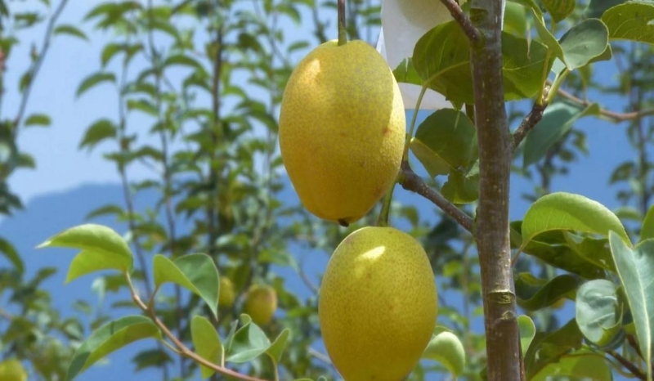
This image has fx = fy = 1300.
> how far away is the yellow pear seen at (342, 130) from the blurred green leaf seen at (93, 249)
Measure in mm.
about 272 mm
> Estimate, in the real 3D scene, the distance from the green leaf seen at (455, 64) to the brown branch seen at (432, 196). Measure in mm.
about 87 mm
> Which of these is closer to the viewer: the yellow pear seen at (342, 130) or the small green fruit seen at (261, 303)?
the yellow pear
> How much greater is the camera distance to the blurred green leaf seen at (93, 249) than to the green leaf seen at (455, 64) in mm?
about 128 mm
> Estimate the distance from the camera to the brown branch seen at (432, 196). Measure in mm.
about 824 mm
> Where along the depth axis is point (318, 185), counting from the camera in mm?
about 788 mm
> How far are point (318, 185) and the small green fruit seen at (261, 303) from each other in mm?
about 1618 mm
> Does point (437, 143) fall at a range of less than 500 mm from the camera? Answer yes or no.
no
